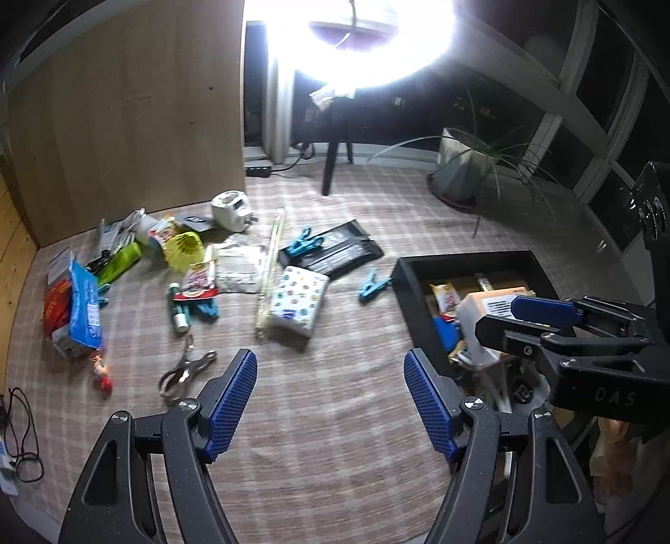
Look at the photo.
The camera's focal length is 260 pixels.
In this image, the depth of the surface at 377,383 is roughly 28 centimeters.
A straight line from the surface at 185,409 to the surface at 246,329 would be 23 centimeters long.
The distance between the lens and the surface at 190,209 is 40 centimeters.
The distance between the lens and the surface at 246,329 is 29 centimeters.
